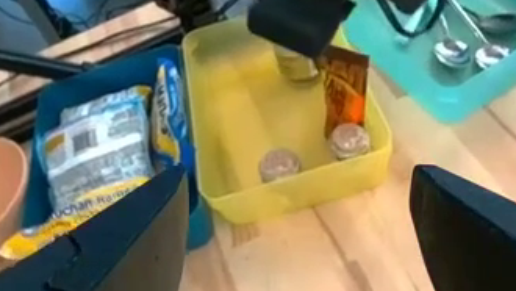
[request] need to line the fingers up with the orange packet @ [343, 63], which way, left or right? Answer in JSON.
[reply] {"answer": "right"}
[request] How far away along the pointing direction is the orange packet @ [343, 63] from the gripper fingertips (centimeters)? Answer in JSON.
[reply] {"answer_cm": 37.1}
